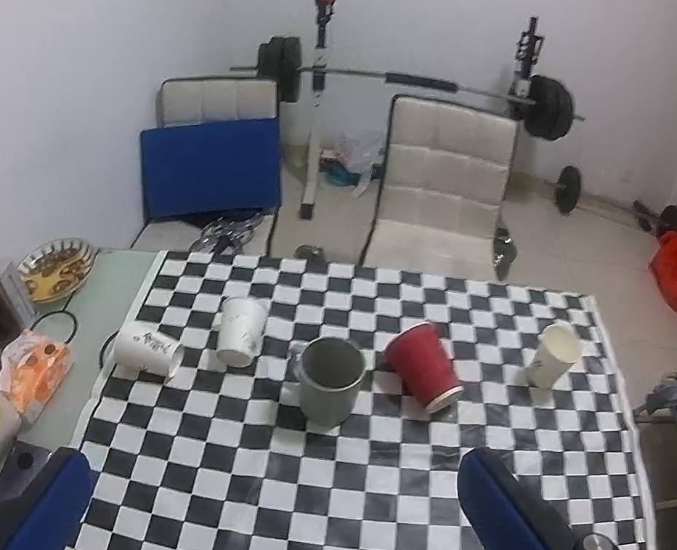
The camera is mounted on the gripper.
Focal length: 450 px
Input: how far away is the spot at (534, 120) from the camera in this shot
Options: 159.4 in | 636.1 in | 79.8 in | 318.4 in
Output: 79.8 in
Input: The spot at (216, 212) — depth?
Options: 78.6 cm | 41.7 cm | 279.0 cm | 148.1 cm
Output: 148.1 cm
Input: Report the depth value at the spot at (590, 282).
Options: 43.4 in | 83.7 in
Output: 83.7 in
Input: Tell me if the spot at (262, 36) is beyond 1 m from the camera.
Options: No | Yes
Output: Yes
